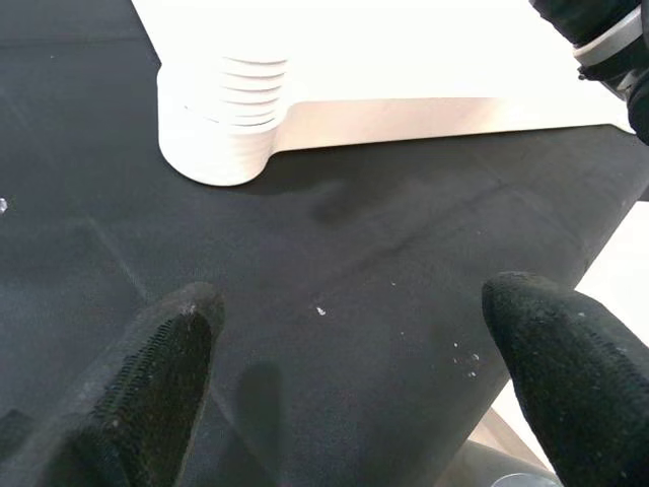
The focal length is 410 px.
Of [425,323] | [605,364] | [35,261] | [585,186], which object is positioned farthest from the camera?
[585,186]

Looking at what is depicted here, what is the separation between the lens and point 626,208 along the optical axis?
39.0 centimetres

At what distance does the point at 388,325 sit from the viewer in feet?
0.679

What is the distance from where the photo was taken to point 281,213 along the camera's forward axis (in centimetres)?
22.1

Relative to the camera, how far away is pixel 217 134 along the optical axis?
0.610 feet

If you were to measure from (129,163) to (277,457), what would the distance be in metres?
0.149

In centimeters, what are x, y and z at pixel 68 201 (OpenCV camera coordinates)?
(-11.3, -1.9, 17.8)

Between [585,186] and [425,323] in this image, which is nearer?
[425,323]

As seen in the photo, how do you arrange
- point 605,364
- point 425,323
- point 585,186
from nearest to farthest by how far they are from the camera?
point 605,364 < point 425,323 < point 585,186

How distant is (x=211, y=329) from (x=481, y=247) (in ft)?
0.724

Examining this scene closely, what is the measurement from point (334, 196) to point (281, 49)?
0.325 feet

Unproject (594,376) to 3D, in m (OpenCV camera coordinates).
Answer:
(0.042, 0.021, 0.066)

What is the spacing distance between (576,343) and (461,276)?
0.590 ft

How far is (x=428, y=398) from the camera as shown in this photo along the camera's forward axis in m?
0.192

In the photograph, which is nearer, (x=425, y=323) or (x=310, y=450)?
(x=310, y=450)

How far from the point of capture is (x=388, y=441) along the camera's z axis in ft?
0.568

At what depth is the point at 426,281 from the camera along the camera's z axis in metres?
0.234

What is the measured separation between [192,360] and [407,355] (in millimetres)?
141

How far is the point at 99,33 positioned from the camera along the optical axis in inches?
9.82

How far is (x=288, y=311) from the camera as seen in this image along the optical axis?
190mm

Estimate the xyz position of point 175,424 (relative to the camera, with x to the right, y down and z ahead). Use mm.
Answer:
(-27, 31, 72)

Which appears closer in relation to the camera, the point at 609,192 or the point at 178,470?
the point at 178,470

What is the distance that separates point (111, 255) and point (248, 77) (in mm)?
91
